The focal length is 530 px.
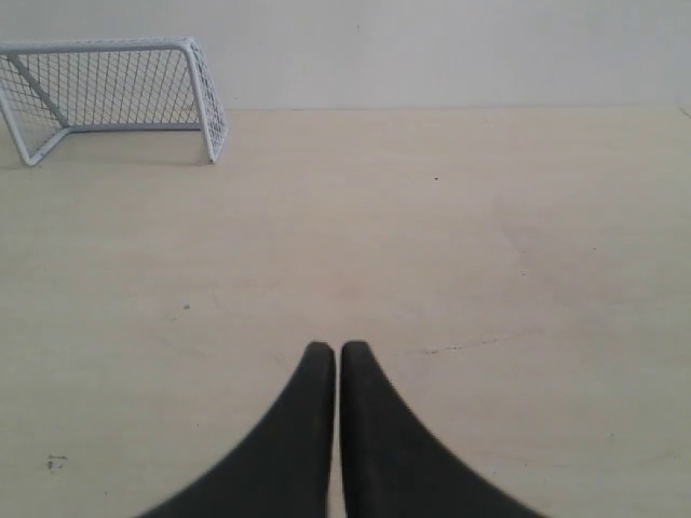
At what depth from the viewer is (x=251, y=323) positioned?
1.229ft

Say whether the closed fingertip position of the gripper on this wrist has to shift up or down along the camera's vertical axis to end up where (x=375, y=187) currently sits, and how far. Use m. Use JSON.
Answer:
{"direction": "up", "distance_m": 0.082}

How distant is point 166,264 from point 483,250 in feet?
0.84

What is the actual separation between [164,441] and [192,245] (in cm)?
18.9

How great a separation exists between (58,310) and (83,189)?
18.9 cm

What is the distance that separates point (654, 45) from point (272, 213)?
0.50 meters

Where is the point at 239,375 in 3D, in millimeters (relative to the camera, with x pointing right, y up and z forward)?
(-66, -87, 337)

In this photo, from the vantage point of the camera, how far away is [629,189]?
0.51 meters

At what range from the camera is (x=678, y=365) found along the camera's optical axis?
1.099 feet

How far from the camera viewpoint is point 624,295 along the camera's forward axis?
0.39m

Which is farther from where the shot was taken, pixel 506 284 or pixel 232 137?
pixel 232 137

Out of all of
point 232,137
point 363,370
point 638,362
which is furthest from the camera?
point 232,137

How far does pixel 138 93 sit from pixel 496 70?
0.44 meters

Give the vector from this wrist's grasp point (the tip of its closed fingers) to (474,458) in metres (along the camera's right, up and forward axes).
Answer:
(0.070, -0.086, 0.166)

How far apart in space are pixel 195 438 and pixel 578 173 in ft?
1.44

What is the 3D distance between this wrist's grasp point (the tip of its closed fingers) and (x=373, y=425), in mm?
39

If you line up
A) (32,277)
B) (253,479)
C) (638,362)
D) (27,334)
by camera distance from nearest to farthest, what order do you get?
(253,479) → (638,362) → (27,334) → (32,277)

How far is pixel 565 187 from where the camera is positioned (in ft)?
1.70

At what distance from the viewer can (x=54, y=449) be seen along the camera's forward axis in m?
0.30

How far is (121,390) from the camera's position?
33.0cm

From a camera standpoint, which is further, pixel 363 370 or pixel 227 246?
pixel 227 246

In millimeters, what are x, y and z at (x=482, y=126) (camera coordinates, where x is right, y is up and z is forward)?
(166, 133, 642)

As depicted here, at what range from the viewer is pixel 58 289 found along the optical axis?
1.345ft

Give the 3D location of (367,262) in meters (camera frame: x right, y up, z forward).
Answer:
(0.019, -0.020, 0.427)

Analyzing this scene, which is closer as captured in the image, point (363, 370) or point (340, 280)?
point (363, 370)

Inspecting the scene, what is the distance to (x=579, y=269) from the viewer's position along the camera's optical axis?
0.41 metres

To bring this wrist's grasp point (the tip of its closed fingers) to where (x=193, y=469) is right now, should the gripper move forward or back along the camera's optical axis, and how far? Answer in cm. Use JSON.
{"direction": "forward", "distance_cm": 16.6}
